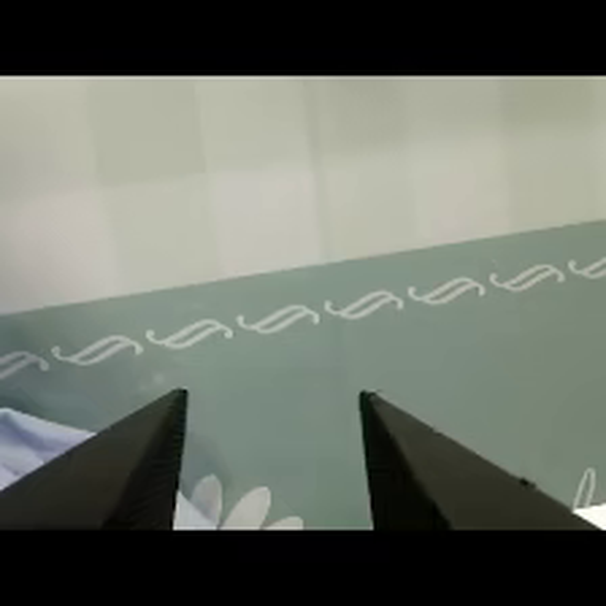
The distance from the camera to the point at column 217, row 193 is 24 cm.
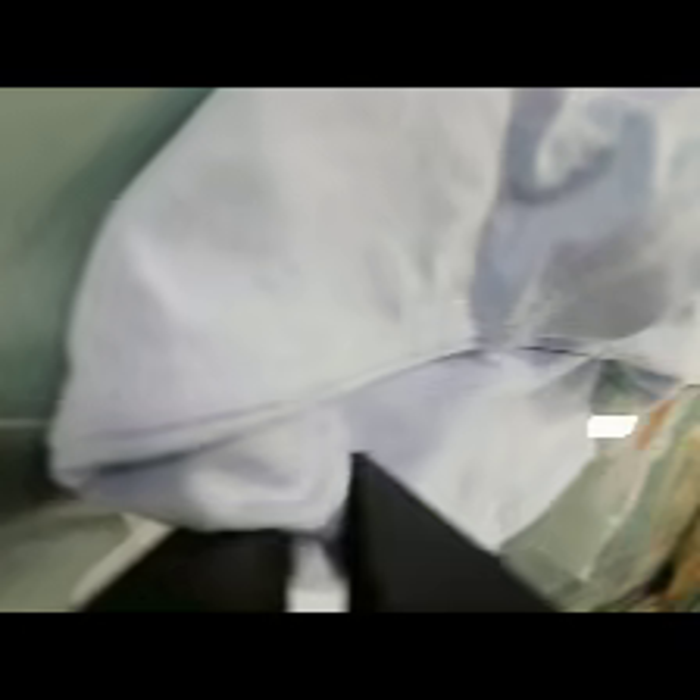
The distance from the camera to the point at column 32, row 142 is 10 cm.
